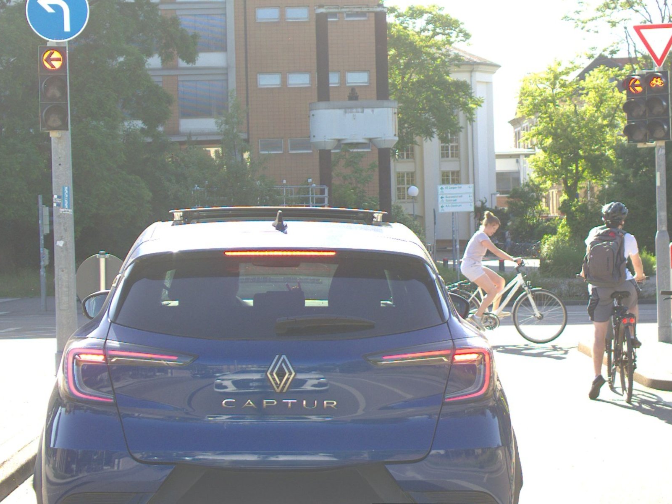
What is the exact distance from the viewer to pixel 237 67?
79347 millimetres

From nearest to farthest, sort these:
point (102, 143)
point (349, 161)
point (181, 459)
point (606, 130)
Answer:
point (181, 459) < point (102, 143) < point (349, 161) < point (606, 130)

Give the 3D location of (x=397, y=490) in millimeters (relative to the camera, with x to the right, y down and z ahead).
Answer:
(209, 800, 4863)

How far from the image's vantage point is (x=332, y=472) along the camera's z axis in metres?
4.83

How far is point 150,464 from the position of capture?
4.90 meters

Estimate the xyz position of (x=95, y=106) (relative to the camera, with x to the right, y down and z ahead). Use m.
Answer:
(-8.89, -5.33, 53.12)

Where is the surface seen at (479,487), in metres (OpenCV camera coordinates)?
(0.49, 0.80, 4.91)

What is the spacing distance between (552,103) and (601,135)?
13.6ft

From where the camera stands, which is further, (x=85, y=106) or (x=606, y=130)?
(x=606, y=130)

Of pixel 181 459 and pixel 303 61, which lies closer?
pixel 181 459

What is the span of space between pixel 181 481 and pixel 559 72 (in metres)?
75.9

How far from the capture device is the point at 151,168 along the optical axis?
61.3m

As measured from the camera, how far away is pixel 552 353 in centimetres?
1740

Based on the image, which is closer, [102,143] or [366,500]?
[366,500]

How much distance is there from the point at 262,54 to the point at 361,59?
5498 millimetres

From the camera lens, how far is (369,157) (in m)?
68.6

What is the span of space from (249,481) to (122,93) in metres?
49.9

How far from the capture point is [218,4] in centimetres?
7942

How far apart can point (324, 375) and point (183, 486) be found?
615 mm

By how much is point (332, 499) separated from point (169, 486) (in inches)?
21.6

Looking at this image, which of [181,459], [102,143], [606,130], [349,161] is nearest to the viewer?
[181,459]

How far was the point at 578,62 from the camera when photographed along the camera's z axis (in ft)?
236

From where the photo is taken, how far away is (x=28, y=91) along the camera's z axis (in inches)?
2028
